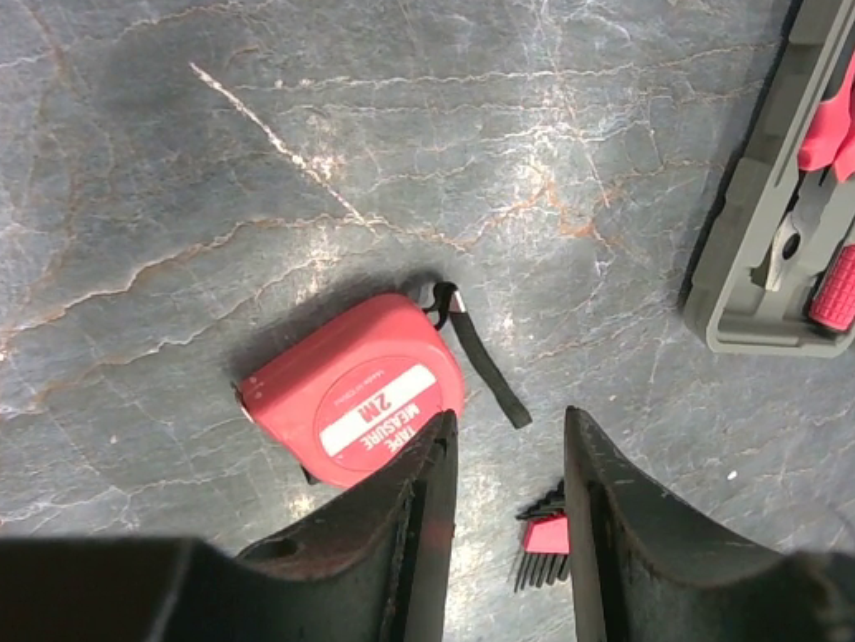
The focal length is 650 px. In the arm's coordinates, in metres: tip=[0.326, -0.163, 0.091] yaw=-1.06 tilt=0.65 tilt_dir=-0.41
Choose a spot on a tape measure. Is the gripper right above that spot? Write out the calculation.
Tape measure: pixel (354, 389)
Spot straight below the gripper: (401, 321)
Gap right in the image ≈ -0.017 m
Gap up in the image ≈ -0.018 m
Image right, in the arm's axes = (cos(yaw), sin(yaw)) = (cos(-1.06), sin(-1.06)) = (0.489, -0.872)
Image up, in the arm's axes = (-sin(yaw), cos(yaw)) = (0.872, 0.489)
Move = gap right * image right + gap up * image up = -0.017 * (0.489, -0.872) + (-0.018) * (0.872, 0.489) = (-0.024, 0.006) m
New position = tip + move = (0.326, -0.163) + (-0.024, 0.006) = (0.302, -0.157) m
Length of the move = sqrt((-0.024)^2 + 0.006^2) = 0.025 m
Lined up (within 0.02 m)? 0.025 >= 0.02, so no
